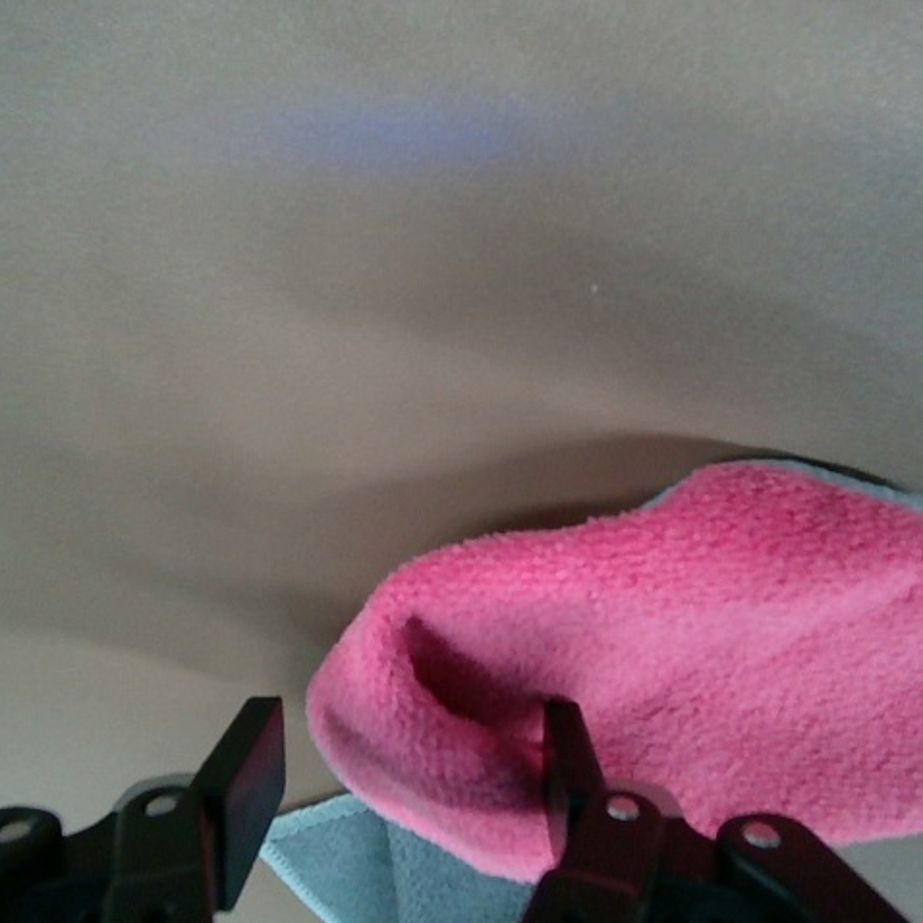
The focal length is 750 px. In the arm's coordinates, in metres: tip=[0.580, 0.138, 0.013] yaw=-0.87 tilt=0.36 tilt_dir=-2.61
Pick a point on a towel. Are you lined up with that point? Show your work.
Towel: pixel (754, 638)
Where the gripper would land: (417, 738)
Gap right in the picture ≈ 0.065 m
Gap up in the picture ≈ 0.035 m
Picture right, in the arm's axes = (cos(yaw), sin(yaw)) = (cos(-0.87), sin(-0.87)) = (0.645, -0.764)
Picture up, in the arm's axes = (-sin(yaw), cos(yaw)) = (0.764, 0.645)
Move = gap right × picture right + gap up × picture up = 0.065 × (0.645, -0.764) + 0.035 × (0.764, 0.645) = (0.069, -0.027) m
Goal = tip + move = (0.580, 0.138) + (0.069, -0.027) = (0.649, 0.111) m
Distance to move = √(0.069² + (-0.027)²) = 0.074 m
Lined up (within 0.02 m)? 0.074 ≥ 0.02, so no
